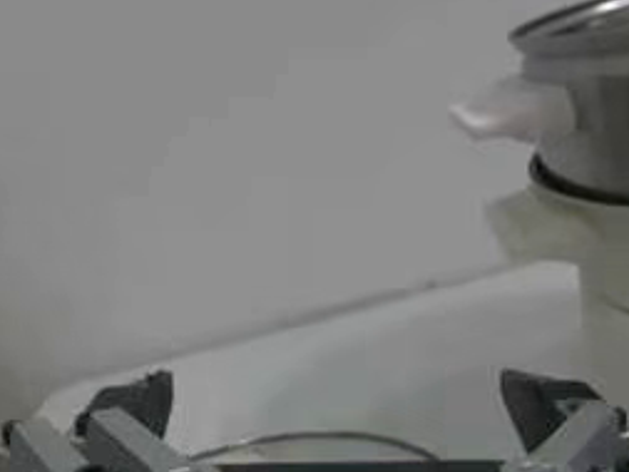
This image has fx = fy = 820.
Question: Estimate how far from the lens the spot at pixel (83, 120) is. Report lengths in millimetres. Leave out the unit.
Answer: 695

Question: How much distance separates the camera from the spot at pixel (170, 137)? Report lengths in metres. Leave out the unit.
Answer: 0.699

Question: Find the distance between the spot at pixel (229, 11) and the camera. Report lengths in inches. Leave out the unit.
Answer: 26.5

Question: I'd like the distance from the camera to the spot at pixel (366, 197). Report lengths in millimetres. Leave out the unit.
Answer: 714

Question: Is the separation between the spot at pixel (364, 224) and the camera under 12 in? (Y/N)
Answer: N

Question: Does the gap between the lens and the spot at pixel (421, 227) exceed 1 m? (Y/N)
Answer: N

